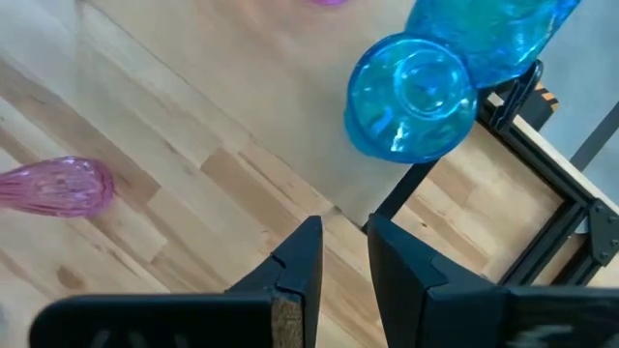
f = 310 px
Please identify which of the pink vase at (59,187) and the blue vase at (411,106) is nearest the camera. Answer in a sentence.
Of the pink vase at (59,187) and the blue vase at (411,106), the camera is closer to the blue vase.

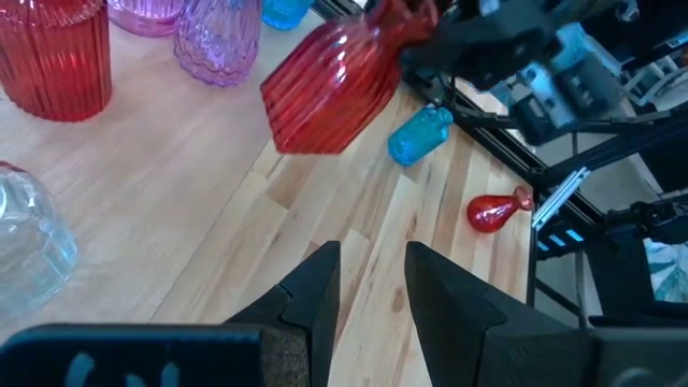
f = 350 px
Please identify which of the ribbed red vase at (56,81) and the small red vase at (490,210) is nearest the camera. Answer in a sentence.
Of the ribbed red vase at (56,81) and the small red vase at (490,210), the camera is closer to the ribbed red vase.

